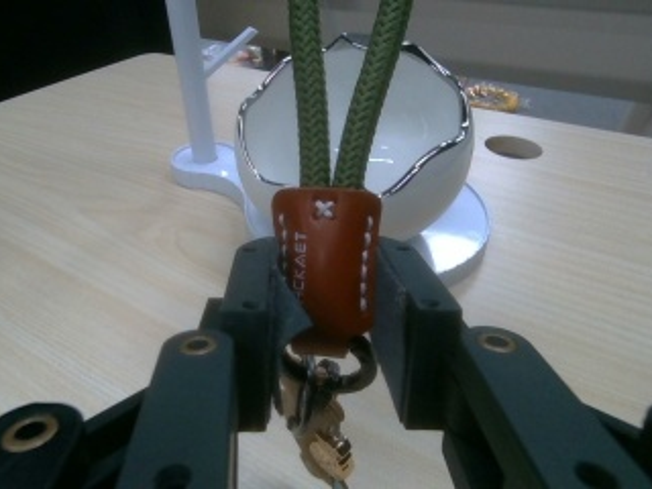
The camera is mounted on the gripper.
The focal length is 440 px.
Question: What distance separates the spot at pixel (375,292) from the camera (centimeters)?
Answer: Estimated at 8.8 cm.

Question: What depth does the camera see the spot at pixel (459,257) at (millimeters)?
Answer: I'd say 274 mm.

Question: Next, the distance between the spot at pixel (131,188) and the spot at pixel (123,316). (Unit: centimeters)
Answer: Estimated: 14.4 cm.

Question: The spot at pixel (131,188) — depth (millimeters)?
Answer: Somewhere near 349 mm.

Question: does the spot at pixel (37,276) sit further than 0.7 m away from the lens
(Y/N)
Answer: N

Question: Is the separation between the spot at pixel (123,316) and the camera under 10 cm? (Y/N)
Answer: N

